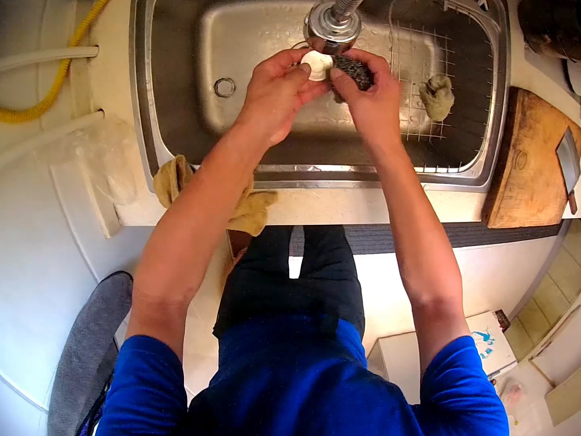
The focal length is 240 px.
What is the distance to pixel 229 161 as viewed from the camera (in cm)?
25.2

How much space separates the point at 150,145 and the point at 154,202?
0.378 ft

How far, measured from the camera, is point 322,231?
0.651 m

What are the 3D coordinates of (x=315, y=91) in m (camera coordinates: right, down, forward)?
(0.033, -0.172, 0.296)

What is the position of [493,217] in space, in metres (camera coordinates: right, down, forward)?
(0.433, -0.002, 0.383)

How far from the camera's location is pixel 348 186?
0.390m

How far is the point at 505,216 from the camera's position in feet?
1.256

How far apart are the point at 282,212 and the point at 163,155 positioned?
234 mm

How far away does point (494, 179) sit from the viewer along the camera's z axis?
1.182ft

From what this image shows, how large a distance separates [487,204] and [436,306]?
0.289 m

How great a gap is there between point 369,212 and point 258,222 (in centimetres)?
19.9

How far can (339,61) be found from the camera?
261mm

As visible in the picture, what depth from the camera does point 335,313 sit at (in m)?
0.471

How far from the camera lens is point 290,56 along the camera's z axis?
0.258 metres

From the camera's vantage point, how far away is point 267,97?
24.0cm

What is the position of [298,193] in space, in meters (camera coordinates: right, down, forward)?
(0.013, -0.040, 0.400)
